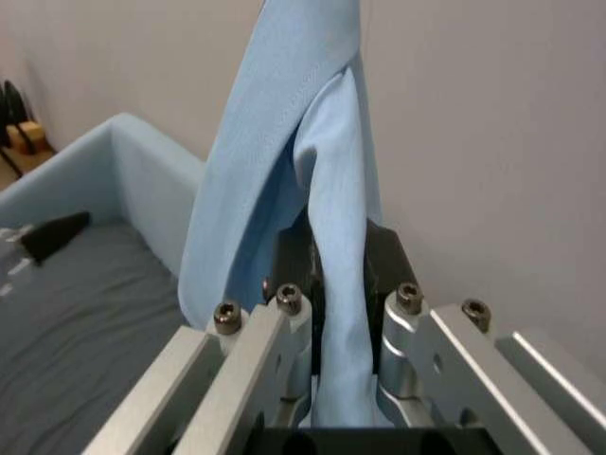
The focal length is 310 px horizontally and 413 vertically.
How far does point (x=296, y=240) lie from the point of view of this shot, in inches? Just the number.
4.6

